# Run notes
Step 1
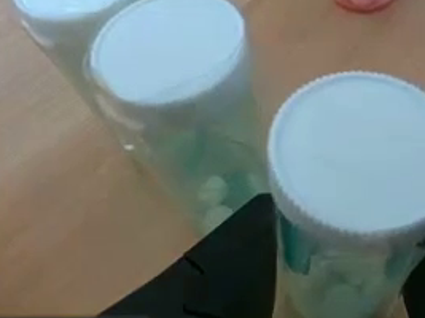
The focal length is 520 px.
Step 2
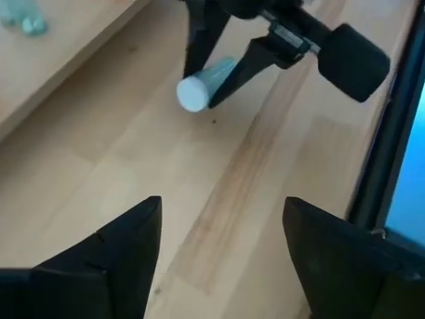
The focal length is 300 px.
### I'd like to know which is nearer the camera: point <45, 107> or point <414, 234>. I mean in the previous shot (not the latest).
point <414, 234>

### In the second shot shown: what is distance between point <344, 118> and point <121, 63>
218 millimeters

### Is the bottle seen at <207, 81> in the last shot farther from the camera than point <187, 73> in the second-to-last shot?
yes

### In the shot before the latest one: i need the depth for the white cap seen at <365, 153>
69 millimeters

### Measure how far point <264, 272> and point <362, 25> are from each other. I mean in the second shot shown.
290 millimeters

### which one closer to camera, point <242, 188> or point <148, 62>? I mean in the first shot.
point <148, 62>

